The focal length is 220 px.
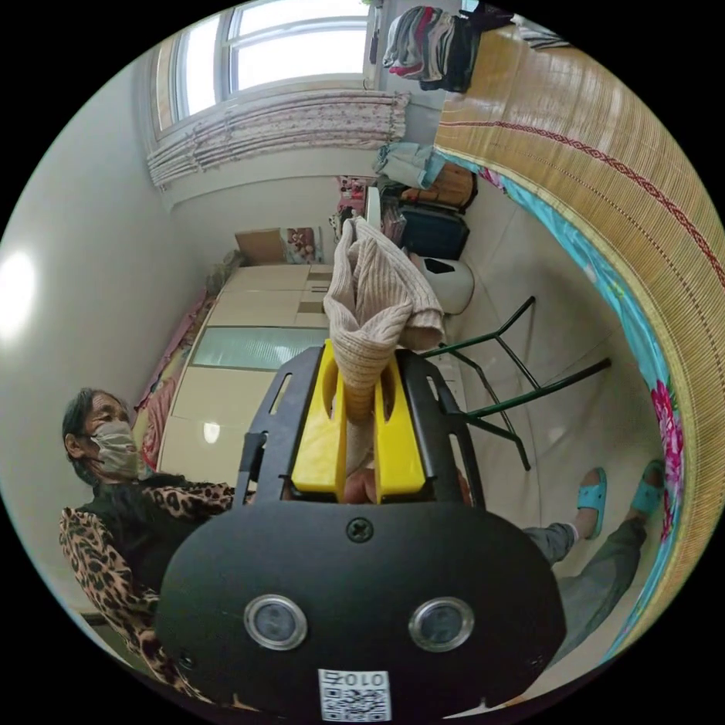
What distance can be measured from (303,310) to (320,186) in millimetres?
1328

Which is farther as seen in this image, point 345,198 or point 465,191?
point 345,198

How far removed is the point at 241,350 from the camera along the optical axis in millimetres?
1846

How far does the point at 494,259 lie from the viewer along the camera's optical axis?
4.217ft

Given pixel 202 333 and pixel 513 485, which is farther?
pixel 202 333

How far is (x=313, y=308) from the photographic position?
212.6 centimetres

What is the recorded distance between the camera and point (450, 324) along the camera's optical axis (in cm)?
207.2

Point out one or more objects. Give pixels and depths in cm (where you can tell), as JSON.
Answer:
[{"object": "sweater", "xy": [376, 299]}, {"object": "folding chair", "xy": [519, 385], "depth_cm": 108.9}, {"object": "window", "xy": [295, 49]}, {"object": "leopard-print sleeve", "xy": [94, 562]}, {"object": "curtain", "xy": [272, 129]}]

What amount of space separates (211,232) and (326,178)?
1592 mm

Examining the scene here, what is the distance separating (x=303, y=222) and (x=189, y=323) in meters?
1.76

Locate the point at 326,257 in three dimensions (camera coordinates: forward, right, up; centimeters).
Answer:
(256.9, -46.4, 133.7)

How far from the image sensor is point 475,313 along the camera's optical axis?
5.301 feet

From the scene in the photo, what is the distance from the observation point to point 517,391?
109.4cm

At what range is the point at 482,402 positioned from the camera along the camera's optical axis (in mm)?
1509

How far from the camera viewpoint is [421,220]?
1513 millimetres

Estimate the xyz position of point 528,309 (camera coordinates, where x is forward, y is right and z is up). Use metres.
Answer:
(1.006, 0.948, 0.314)

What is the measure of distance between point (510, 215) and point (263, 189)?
2288 mm

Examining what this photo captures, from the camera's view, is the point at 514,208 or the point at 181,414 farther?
the point at 181,414
